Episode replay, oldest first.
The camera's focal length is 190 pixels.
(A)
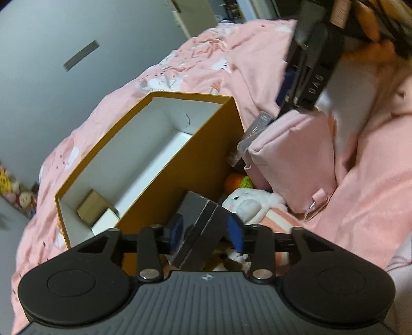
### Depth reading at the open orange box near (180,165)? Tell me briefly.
The camera is 21.7 cm from the open orange box near (180,165).

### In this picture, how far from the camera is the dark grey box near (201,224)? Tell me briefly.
The dark grey box near (201,224) sits about 15.9 cm away.

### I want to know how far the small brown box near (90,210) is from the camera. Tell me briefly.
31.1 cm.

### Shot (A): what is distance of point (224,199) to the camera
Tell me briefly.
Close to 28.4 cm.

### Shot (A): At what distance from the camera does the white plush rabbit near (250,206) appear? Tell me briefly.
It's roughly 19.0 cm from the lens.

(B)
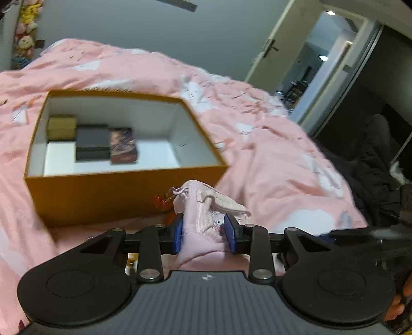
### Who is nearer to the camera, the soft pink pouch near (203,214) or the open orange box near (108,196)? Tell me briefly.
the soft pink pouch

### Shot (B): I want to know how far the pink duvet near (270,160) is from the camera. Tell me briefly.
Roughly 41.7 cm.

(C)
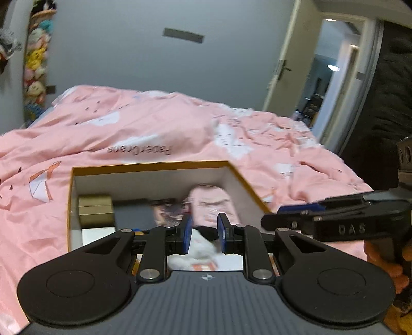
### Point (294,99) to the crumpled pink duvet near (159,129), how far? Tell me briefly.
Approximately 231.1 cm.

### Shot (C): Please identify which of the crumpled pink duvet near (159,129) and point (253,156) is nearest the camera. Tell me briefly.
Should be the crumpled pink duvet near (159,129).

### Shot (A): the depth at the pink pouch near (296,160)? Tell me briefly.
Around 18.7 cm.

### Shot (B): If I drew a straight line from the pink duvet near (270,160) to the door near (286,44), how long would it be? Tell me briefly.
About 221.5 cm.

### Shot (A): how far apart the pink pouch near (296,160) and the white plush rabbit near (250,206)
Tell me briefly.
It comes to 7.0 cm.

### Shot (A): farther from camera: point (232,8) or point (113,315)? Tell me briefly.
Farther: point (232,8)

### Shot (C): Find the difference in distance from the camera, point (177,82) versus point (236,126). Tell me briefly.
By about 101.3 cm.

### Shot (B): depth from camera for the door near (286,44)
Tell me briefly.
Approximately 180.7 cm.

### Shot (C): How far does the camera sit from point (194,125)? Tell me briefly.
It's roughly 57.2 cm from the lens.

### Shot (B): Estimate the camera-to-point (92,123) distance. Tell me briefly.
Estimated at 34.6 cm.

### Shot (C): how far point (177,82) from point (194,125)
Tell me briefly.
I'd say 150.7 cm.

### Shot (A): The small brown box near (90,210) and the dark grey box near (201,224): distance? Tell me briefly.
The distance is about 26.5 cm.

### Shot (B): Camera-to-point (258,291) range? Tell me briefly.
Maybe 5.1 cm.

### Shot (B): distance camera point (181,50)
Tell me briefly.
About 173.7 cm from the camera.

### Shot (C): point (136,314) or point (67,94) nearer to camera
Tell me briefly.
Point (136,314) sits closer.

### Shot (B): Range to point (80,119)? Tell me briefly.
Maybe 32.3 cm.

